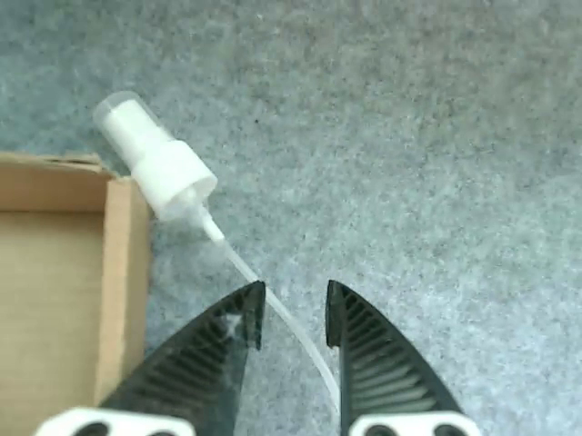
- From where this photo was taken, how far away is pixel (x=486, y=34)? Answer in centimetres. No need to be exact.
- 19cm
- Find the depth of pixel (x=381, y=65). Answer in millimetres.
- 175mm
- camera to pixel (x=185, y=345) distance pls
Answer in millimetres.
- 94mm
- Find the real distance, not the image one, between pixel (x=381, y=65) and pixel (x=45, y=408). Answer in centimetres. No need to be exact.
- 18cm
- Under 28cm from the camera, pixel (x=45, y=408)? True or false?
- True
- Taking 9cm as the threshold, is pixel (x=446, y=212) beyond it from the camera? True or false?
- True
